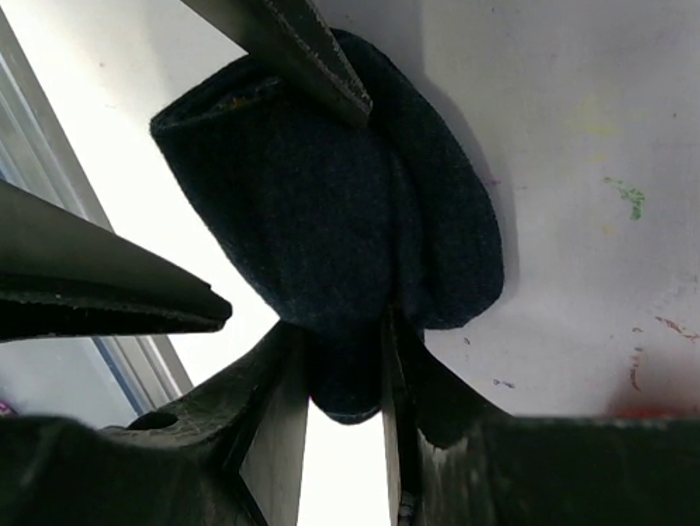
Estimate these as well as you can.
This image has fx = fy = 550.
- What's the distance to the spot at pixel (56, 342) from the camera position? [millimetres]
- 395 millimetres
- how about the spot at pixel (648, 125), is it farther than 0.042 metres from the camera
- yes
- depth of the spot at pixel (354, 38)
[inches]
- 4.7 inches
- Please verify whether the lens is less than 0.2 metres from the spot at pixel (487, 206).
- yes
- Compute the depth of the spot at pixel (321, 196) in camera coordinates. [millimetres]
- 116 millimetres
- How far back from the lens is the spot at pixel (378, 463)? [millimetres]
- 223 millimetres
